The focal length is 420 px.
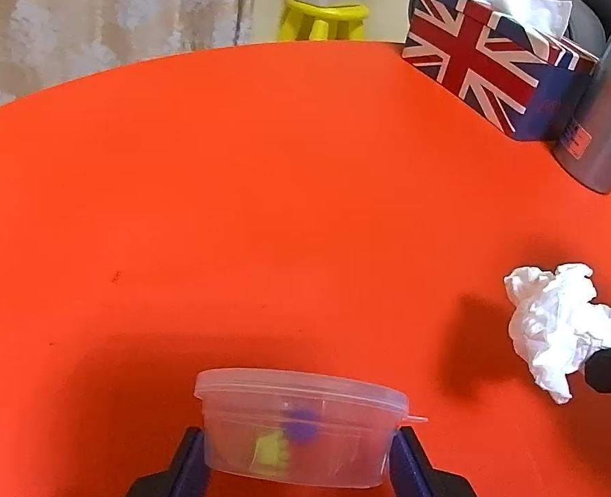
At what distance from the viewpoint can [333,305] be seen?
17.5 centimetres

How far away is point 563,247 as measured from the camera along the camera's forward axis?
0.236 meters

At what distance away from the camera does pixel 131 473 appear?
11.5cm

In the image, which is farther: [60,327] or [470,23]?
[470,23]

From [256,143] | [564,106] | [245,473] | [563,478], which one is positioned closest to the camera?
[245,473]

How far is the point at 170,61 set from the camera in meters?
0.334

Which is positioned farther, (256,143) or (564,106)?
(564,106)

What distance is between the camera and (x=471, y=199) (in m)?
0.248

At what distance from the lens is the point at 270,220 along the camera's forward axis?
0.206 metres

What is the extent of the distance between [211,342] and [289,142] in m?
0.147

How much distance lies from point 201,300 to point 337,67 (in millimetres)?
278

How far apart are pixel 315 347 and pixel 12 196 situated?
0.626 ft

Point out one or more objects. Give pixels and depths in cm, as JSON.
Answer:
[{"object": "yellow stool", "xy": [327, 16], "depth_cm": 125.3}, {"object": "round orange-red table", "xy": [228, 200], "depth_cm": 21.2}]

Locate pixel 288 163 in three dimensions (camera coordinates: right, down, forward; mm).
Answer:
(-10, -50, 243)

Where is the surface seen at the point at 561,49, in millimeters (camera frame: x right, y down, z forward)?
(194, -166, 260)

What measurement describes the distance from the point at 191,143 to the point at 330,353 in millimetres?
157

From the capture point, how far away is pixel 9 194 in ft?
0.660

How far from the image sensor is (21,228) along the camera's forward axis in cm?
18.5
